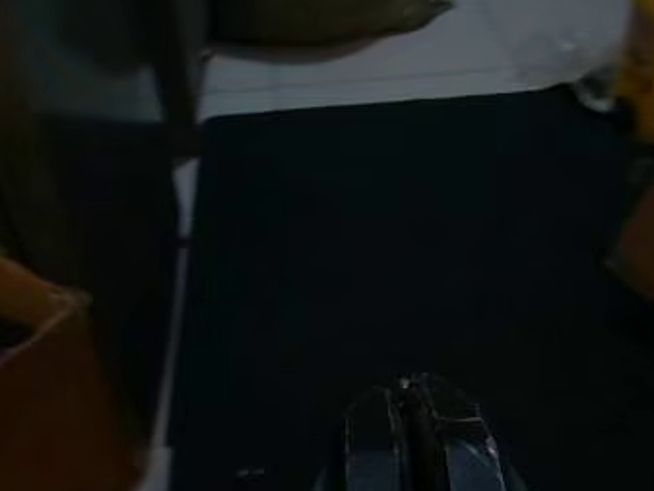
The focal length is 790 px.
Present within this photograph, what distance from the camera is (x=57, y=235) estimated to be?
793mm

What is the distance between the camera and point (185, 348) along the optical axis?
115.6 cm

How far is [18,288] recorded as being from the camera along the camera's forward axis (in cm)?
49.7

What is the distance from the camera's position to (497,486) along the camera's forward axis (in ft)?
0.254

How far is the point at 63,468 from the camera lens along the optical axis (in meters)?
0.492

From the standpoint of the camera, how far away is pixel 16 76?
0.692 meters

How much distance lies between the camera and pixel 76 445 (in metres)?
0.494

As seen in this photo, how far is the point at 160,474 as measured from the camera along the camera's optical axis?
0.993 meters

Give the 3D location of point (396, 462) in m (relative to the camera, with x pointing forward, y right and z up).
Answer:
(0.083, 0.008, -0.023)

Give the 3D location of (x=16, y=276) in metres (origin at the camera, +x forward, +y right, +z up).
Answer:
(0.492, -0.190, -0.020)

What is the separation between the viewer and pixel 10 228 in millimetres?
786
